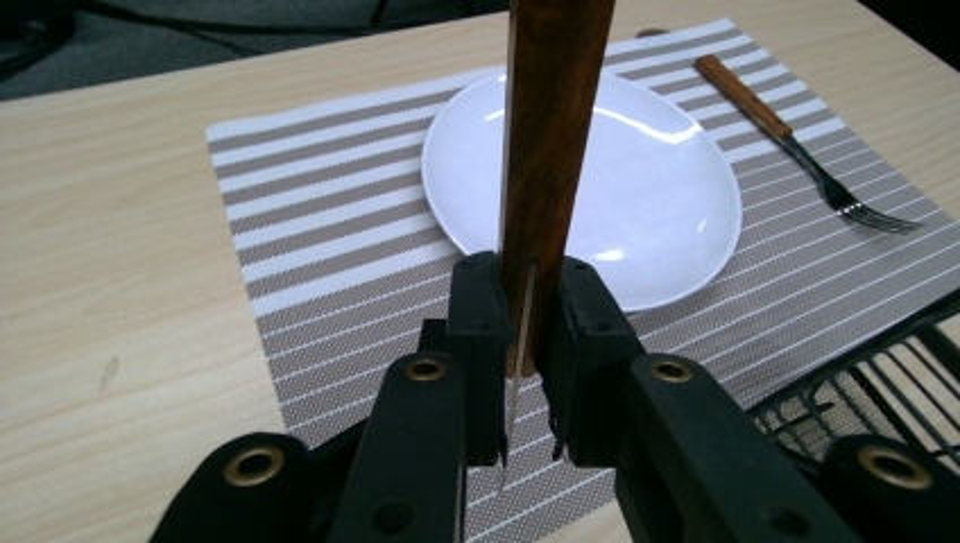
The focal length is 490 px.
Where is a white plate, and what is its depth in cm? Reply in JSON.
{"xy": [612, 193], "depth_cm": 31.7}
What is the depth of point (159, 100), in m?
0.331
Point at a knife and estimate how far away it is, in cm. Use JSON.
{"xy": [558, 111], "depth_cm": 6.8}
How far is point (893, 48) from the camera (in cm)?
44.8
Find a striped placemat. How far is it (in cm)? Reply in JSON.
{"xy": [329, 227], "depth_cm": 28.9}
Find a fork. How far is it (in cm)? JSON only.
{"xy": [791, 148], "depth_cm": 35.7}
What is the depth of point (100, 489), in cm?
20.8
